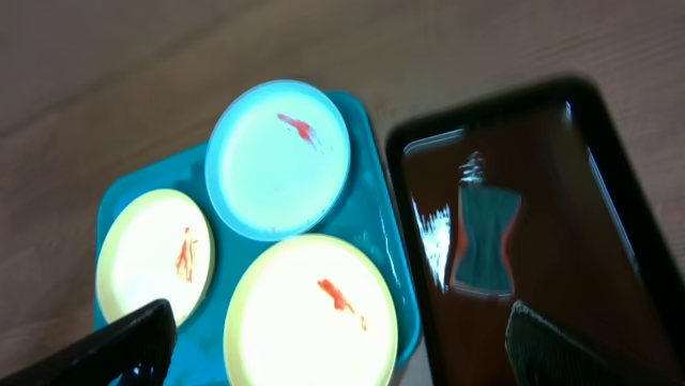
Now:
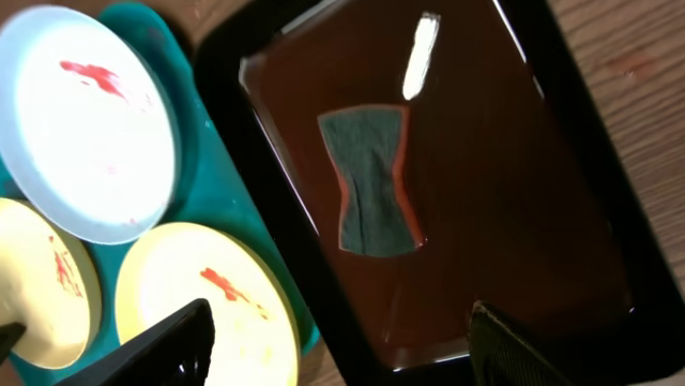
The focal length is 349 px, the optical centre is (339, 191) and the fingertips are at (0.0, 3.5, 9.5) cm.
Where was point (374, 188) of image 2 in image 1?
[493, 242]
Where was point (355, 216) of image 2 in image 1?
[472, 258]
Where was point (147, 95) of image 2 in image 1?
[331, 147]
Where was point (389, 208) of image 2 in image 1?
[498, 260]
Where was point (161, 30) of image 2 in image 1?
[359, 113]
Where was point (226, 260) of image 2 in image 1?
[347, 274]
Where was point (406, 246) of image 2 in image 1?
[503, 289]
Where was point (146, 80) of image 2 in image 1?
[336, 138]
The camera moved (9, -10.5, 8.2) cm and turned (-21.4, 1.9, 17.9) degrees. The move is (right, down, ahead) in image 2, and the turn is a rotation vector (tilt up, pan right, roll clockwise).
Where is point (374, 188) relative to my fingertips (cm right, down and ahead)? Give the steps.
Same point in image 1: (493, 242)
Lens distortion: small
With the camera's turn undone = (493, 242) rotated by (21.4, -1.9, -17.9) degrees = (473, 62)
Parallax in y = 62 - 188 = -126 px
Pixels from centre = 62 - 191 = -129 px
Depth = (focal length * move down - pixels from centre * move ahead) / parallax = (349 * (-10.5) - (-129) * 8.2) / (-126) = (-3664.5 - (-1057.8)) / (-126) = -2606.7 / (-126) = 20.7 cm
Right of the camera = (x - centre x) * depth / focal length = (374 - 339) * 20.7 / 349 = 2.1 cm
Down from the camera = (y - centre y) * depth / focal length = (188 - 191) * 20.7 / 349 = -0.2 cm
Offset = (right, down, depth) - fingertips = (2.1, -0.2, 20.7) - (0.0, 3.5, 9.5) = (2.1, -3.7, 11.2) cm
If I closed now, would that point be between the fingertips? no
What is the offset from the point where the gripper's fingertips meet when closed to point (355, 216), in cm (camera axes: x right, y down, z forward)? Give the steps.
Same point in image 1: (472, 258)
Lens distortion: small
With the camera's turn undone = (472, 258) rotated by (21.4, -1.9, -17.9) degrees = (455, 85)
Parallax in y = 85 - 216 = -131 px
Pixels from centre = 85 - 191 = -106 px
Depth = (focal length * move down - pixels from centre * move ahead) / parallax = (349 * (-10.5) - (-106) * 8.2) / (-131) = (-3664.5 - (-869.2)) / (-131) = -2795.3 / (-131) = 21.3 cm
Right of the camera = (x - centre x) * depth / focal length = (355 - 339) * 21.3 / 349 = 1.0 cm
Down from the camera = (y - centre y) * depth / focal length = (216 - 191) * 21.3 / 349 = 1.5 cm
Offset = (right, down, depth) - fingertips = (1.0, 1.5, 21.3) - (0.0, 3.5, 9.5) = (1.0, -2.0, 11.8) cm
If I closed now, would that point be between the fingertips? no
